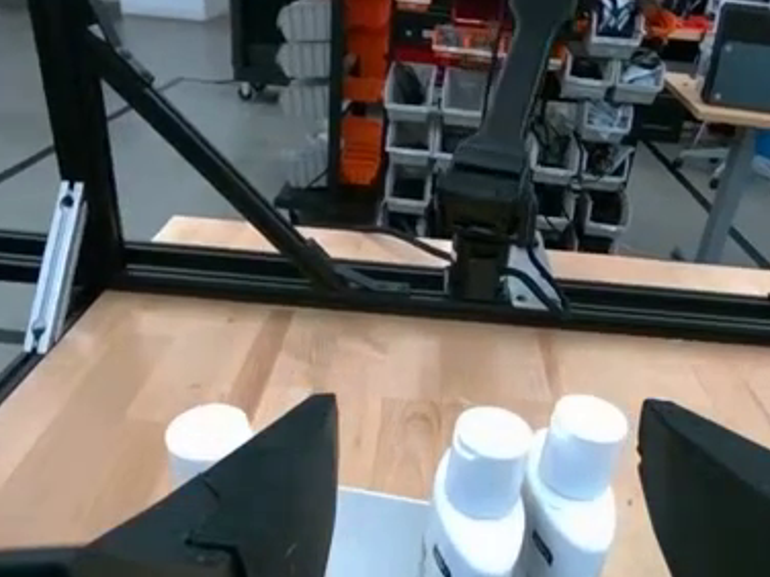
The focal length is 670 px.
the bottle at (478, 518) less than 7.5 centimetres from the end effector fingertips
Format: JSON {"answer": false}
